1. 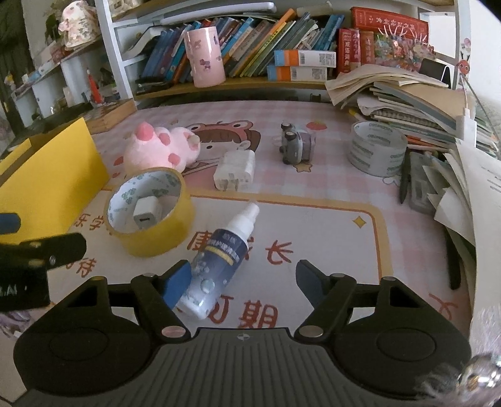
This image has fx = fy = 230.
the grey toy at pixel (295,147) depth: 28.1 centimetres
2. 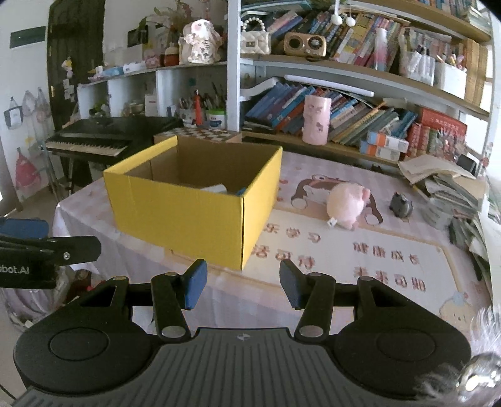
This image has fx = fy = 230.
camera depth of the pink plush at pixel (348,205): 38.2 centimetres
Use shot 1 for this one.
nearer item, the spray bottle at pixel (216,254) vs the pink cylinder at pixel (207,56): The spray bottle
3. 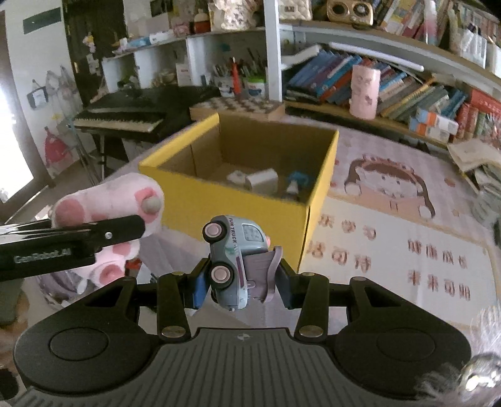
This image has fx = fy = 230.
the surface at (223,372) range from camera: 4.1 centimetres
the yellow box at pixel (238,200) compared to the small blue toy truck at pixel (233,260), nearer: The small blue toy truck
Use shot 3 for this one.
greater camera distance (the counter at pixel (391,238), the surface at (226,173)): The surface at (226,173)
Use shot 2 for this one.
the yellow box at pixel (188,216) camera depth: 29.6 centimetres
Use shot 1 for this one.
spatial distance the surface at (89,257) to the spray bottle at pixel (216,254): 16.8 centimetres
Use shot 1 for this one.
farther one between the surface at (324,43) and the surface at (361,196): The surface at (324,43)
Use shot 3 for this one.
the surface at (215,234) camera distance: 13.1 centimetres
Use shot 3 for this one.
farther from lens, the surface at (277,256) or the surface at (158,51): The surface at (158,51)
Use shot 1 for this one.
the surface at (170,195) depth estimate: 26.2 centimetres
